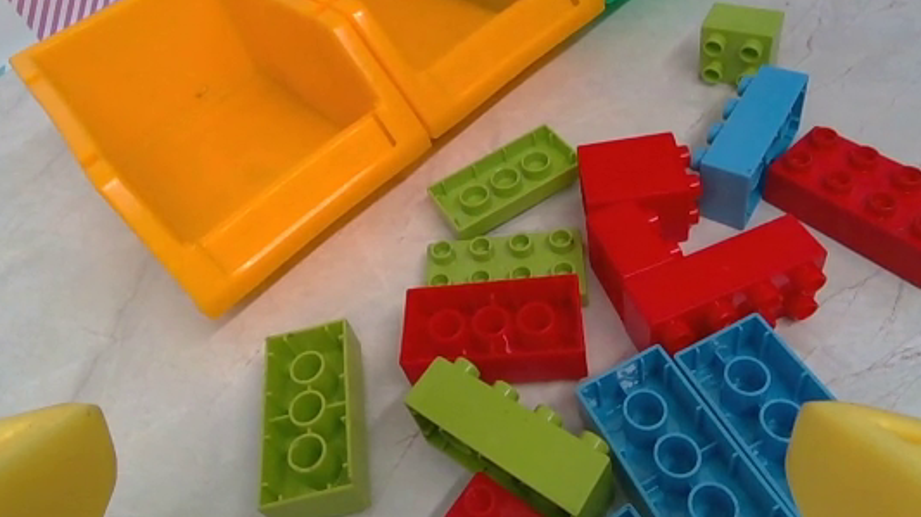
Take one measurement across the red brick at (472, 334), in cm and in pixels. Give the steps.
Real size: about 6.4 cm
Edges: (401, 340), (582, 326)
Apparent size = sqrt((582 - 401)^2 + (340 - 326)^2) = 182 px
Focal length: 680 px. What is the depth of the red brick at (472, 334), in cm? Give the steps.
Depth = focal length * real size / apparent size = 680 * 6.4 / 182 = 23.9 cm
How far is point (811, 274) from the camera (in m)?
0.219
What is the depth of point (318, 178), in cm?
28.4
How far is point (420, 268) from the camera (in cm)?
29.0
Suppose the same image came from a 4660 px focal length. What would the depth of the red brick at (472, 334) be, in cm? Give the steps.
Depth = focal length * real size / apparent size = 4660 * 6.4 / 182 = 163.9 cm
